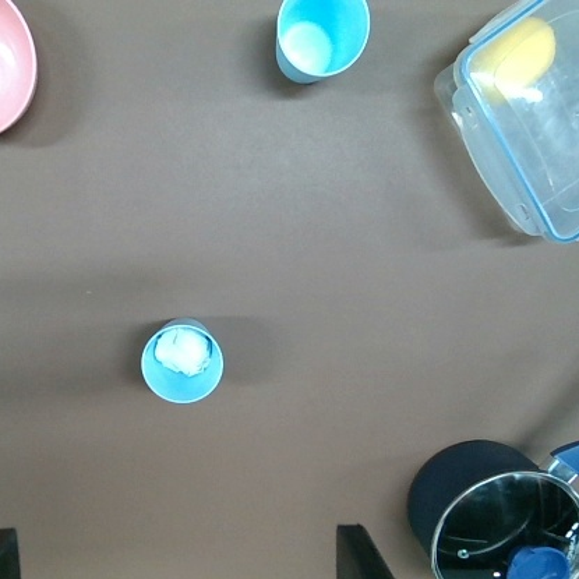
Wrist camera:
- how much to nudge the hand left or right for the smooth tapered plastic cup at pixel x=176, y=387
Report lengths in inches.
= left 1.0
- How much further along its pointing direction must the tool tip go to reach the level of the smooth tapered plastic cup at pixel x=176, y=387? Report lengths in inches.
= 15.3
